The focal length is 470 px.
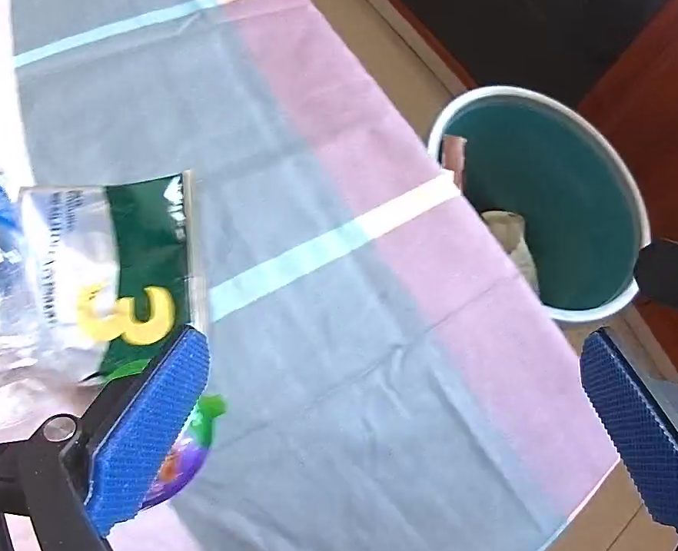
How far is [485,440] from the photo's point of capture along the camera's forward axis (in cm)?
22.2

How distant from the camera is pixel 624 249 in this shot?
40.2 cm

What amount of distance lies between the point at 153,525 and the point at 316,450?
8.3 cm

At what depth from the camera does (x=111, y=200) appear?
0.21 meters

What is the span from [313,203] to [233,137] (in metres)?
0.06

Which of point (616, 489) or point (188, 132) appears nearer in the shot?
point (188, 132)

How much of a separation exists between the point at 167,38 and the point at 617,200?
0.42 meters

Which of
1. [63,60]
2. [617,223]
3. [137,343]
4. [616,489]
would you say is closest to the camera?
[137,343]

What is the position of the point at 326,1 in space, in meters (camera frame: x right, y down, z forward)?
(-0.047, -0.684, 1.049)

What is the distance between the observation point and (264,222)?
0.786 ft

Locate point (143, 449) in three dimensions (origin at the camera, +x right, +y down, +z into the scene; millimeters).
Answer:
(-38, 34, 81)

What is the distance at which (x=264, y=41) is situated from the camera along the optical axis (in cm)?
28.4

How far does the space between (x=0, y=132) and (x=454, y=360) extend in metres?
0.29

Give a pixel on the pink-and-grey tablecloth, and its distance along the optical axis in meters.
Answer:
(329, 320), 0.229 meters

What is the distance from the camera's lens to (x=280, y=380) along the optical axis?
21.3 cm

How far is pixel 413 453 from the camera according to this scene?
0.21 metres

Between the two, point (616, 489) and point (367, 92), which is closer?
point (367, 92)

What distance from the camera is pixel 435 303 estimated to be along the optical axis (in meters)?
0.24
